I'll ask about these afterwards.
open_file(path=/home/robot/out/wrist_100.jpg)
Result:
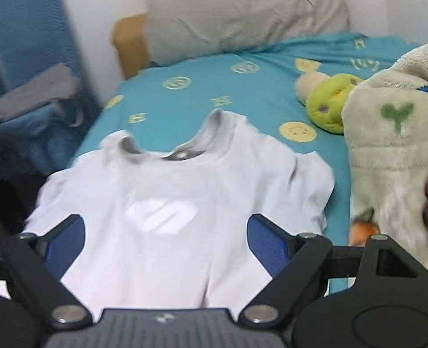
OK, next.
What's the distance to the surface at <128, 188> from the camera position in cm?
I'd estimate 51.1 centimeters.
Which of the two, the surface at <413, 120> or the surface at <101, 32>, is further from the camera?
The surface at <101, 32> is farther.
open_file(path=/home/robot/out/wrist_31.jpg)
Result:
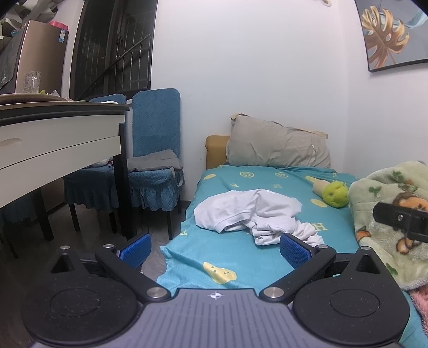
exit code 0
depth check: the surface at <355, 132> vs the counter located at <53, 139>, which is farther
The surface at <355, 132> is the farther one.
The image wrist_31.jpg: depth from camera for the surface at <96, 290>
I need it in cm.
Roughly 5.4 centimeters from the viewpoint.
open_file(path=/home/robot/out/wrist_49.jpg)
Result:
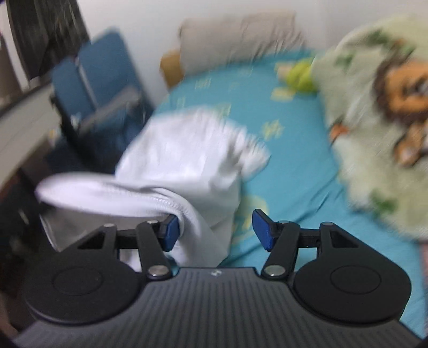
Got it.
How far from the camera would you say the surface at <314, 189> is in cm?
Maybe 25.4 centimeters.
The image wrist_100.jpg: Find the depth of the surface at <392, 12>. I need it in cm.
Close to 107.3 centimeters.
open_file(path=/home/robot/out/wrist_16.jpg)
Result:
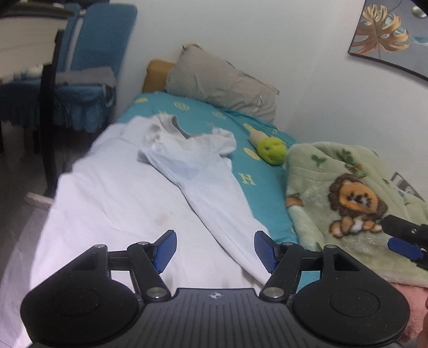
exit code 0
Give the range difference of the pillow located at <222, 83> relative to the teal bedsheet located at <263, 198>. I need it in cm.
By about 52.0 centimeters.
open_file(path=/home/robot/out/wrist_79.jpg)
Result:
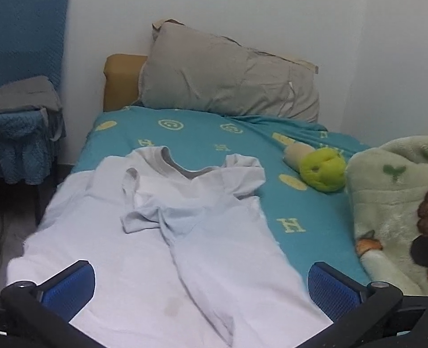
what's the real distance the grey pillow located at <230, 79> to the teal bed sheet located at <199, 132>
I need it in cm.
29.6 centimeters
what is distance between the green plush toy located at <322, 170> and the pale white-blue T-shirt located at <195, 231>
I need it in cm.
roughly 41.5 centimeters
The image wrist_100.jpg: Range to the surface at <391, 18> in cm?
The surface at <391, 18> sits about 109.7 centimeters away.
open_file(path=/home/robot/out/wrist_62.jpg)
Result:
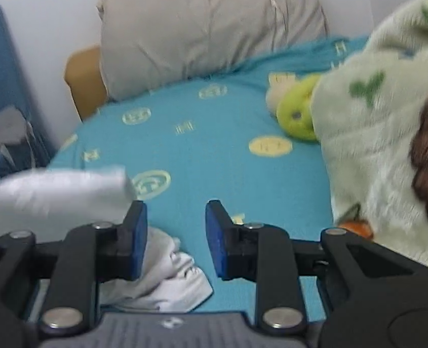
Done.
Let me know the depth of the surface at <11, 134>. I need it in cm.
100.8 centimeters or so.
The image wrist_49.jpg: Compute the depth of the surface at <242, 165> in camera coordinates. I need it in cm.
Approximately 31.5 centimeters.
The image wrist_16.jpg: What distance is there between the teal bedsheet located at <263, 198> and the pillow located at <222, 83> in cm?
About 80.4 centimeters, straight-line.
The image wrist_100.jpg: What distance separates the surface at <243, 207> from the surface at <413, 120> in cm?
Best guess: 22.6 centimeters.
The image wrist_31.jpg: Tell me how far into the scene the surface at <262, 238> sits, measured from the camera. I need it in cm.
Roughly 44.5 centimeters.
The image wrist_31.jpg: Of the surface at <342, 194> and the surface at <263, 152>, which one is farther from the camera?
I'd go with the surface at <263, 152>.
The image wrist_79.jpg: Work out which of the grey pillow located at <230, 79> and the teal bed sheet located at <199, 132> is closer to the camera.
It's the teal bed sheet.
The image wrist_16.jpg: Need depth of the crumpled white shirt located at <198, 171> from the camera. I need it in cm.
Estimated at 43.5 centimeters.
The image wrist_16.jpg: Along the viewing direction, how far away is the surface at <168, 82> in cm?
Depth: 98.1 centimeters.
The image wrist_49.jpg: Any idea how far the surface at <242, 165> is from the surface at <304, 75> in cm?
It comes to 38.7 centimeters.
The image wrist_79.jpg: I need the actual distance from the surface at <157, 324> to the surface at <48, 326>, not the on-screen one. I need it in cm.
27.8 centimeters
